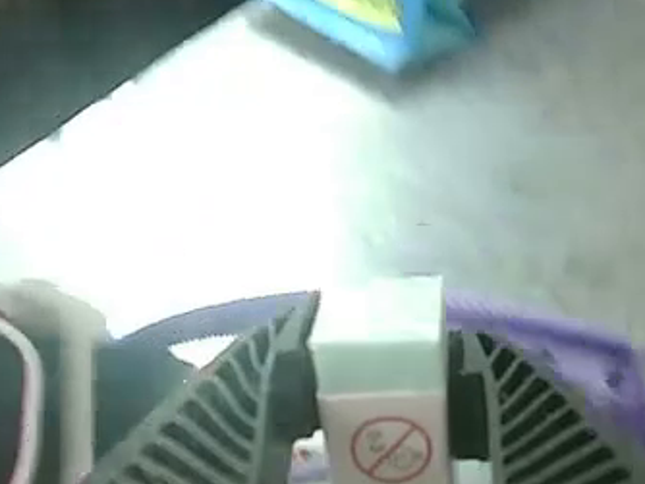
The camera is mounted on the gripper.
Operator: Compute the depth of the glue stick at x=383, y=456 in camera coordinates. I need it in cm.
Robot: Roughly 12.5 centimetres.
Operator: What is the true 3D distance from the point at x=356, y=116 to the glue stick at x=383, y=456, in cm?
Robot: Straight line: 45.5 centimetres.
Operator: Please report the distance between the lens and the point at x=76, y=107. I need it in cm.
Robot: It's about 91.1 centimetres away.
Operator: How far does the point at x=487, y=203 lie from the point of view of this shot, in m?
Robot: The camera is 0.478 metres from the point at x=487, y=203.
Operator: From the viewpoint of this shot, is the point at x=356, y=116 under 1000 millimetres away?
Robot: Yes
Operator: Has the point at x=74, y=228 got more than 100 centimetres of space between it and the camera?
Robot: No
